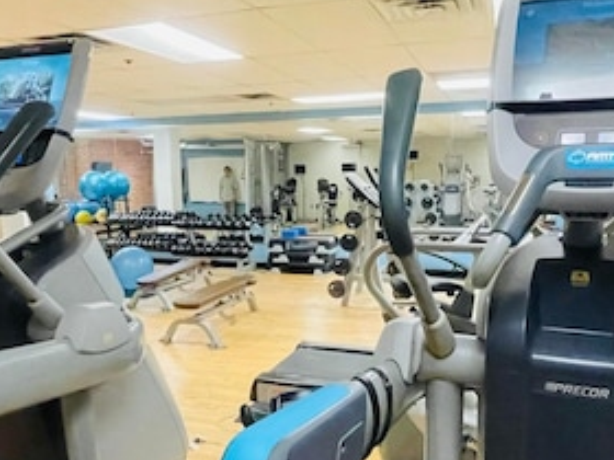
lens-to-machine handlebar at pixel (398, 204) distance: 1.03 meters
depth at pixel (553, 299): 1.26 meters
nearest to cam (pixel (571, 55)|pixel (38, 430)): pixel (571, 55)
measured distance the machine handlebar at pixel (398, 204) to the touchscreen monitor on machine at pixel (608, 71): 0.51 meters
the touchscreen monitor on machine at pixel (608, 71) observed depth: 1.24 meters
pixel (606, 53) depth (from camera): 1.25 meters
pixel (606, 53)–pixel (553, 299) distance: 0.44 meters
